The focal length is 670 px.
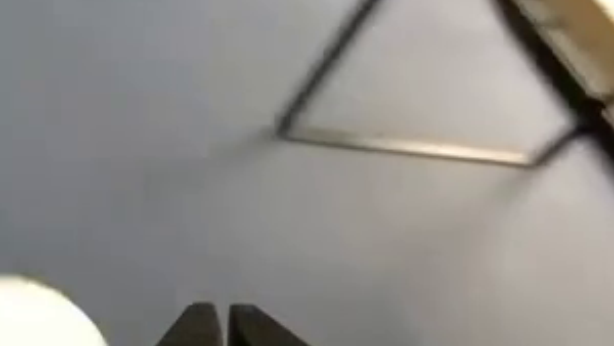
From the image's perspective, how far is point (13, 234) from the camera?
232 mm

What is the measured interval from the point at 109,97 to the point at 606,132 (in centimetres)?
39.2

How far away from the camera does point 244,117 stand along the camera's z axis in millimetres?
348

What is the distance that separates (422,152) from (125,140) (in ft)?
0.605

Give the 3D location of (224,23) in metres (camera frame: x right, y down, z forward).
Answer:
(-0.050, -0.087, 0.398)

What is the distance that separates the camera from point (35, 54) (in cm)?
30.2

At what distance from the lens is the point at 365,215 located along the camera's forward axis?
34.4cm

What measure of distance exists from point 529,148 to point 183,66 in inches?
9.53

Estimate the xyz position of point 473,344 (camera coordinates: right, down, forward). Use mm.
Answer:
(74, 79, 320)

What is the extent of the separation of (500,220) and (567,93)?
204mm

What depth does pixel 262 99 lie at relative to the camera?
36.6cm

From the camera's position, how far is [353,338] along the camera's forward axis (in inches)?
11.19

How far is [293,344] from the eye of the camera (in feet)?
0.291

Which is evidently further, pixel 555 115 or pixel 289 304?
pixel 555 115

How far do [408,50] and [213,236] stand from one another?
0.832 ft

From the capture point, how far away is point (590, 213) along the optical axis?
0.455 metres

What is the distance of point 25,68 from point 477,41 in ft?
1.197

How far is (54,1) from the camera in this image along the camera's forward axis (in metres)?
0.336

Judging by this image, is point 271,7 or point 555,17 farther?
point 271,7

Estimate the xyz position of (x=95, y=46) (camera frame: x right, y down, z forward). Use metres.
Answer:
(-0.106, -0.064, 0.328)

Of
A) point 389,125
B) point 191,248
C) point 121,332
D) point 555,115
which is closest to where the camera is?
point 121,332

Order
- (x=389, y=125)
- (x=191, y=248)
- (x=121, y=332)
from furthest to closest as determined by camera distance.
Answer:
1. (x=389, y=125)
2. (x=191, y=248)
3. (x=121, y=332)

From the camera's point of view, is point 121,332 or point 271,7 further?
point 271,7
